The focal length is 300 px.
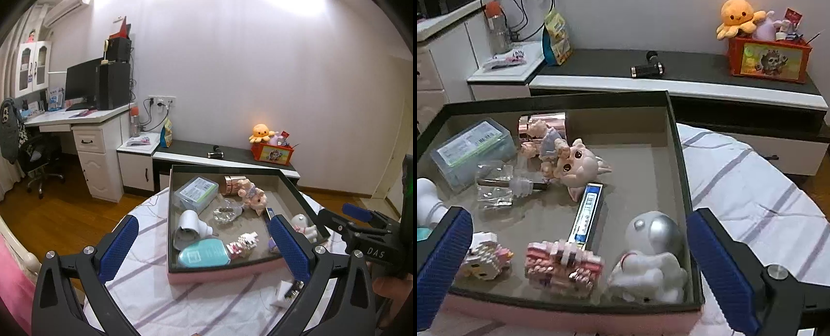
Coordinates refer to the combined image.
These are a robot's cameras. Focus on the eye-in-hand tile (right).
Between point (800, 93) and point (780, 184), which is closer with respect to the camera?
point (780, 184)

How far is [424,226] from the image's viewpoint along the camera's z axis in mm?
223

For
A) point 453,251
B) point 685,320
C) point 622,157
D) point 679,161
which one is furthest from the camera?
point 622,157

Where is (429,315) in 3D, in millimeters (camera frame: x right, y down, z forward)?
(-53, 45, 66)

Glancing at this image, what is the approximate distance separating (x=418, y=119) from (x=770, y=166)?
1.41 m

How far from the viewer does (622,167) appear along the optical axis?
0.32m

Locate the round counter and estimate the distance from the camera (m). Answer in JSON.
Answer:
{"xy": [755, 187], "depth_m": 0.285}

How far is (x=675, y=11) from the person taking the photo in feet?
3.80

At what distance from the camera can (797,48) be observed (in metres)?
0.94

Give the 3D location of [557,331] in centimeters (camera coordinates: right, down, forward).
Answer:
(-4.3, 12.1, 19.5)

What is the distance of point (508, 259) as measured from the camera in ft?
0.74

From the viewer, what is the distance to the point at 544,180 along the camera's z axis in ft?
0.98

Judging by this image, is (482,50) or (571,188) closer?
(571,188)

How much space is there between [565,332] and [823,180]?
1.39 metres

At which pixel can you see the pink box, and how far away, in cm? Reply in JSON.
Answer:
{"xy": [574, 319], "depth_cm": 16.8}

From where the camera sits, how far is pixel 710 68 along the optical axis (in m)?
1.14

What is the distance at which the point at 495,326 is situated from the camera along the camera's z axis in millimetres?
197

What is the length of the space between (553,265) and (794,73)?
1.18m

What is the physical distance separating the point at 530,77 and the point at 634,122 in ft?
3.01
